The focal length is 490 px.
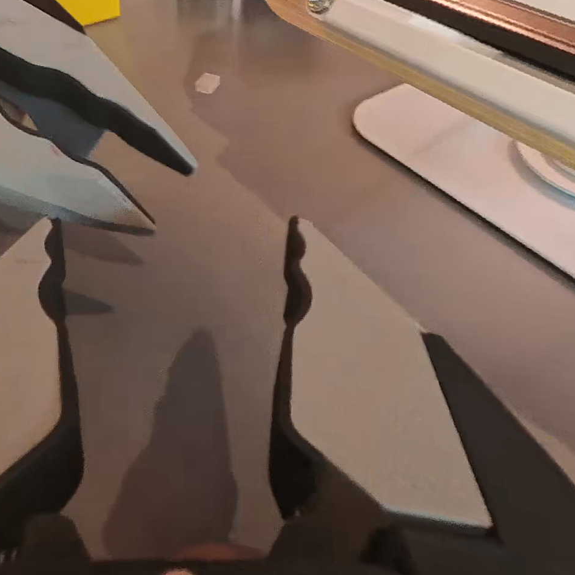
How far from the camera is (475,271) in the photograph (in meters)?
0.249

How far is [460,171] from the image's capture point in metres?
0.288

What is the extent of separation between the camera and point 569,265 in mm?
252

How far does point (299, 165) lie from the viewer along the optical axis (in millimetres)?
282

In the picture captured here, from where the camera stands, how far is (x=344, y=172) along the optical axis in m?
0.283

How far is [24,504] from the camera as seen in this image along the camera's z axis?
0.061 meters

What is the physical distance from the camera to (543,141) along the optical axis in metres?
0.182

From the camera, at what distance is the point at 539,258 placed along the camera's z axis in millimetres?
260

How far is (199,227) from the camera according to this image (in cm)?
24.3
